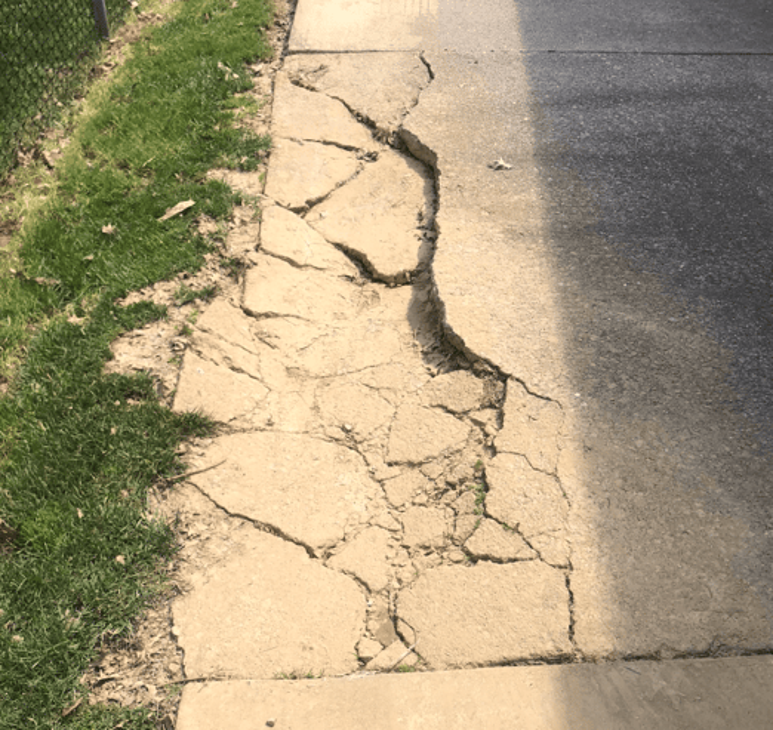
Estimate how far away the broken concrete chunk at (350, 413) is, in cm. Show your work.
Endpoints: (317, 390), (389, 426)
Physical size ≈ 33.6 cm
Size in pixels = √((389 - 317)² + (426 - 390)²) = 80 px
Focal length ≈ 790 px
Distance from the camera = focal length · physical size / size in pixels = 790 · 33.6 / 80 = 331.8 cm
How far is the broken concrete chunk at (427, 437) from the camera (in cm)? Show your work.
Endpoints: (389, 432), (468, 432)
Physical size ≈ 31.7 cm
Size in pixels = 468 - 389 = 79 px
Distance from the camera = focal length · physical size / size in pixels = 790 · 31.7 / 79 = 317.0 cm
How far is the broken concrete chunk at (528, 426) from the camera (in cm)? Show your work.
Endpoints: (508, 378), (553, 473)
Physical size ≈ 41.1 cm
Size in pixels = √((553 - 508)² + (473 - 378)²) = 105 px
Distance from the camera = focal length · physical size / size in pixels = 790 · 41.1 / 105 = 309.2 cm
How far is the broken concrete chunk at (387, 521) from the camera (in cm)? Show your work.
Endpoints: (371, 518), (401, 529)
Physical size ≈ 11.6 cm
Size in pixels = √((401 - 371)² + (529 - 518)²) = 32 px
Distance from the camera = focal length · physical size / size in pixels = 790 · 11.6 / 32 = 286.4 cm
